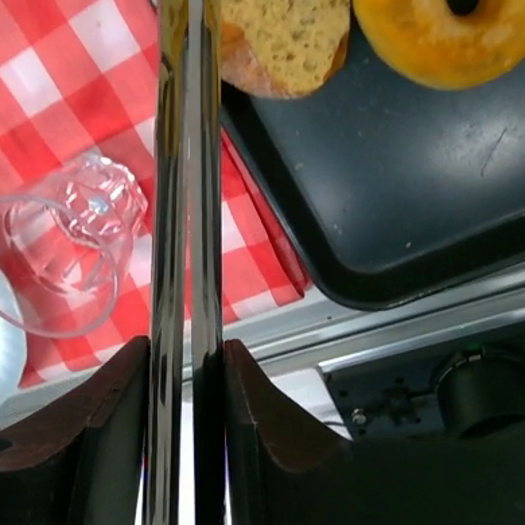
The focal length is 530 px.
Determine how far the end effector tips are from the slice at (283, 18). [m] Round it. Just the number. 0.17
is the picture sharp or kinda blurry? it's a bit soft and grainy overall, but you can still make things out.
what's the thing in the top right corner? it's a round golden-brown bagel or donut with a hole in the middle.
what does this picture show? a gripper's view from above of a dark tray with bread on it, next to a clear glass on a red and white checkered cloth.
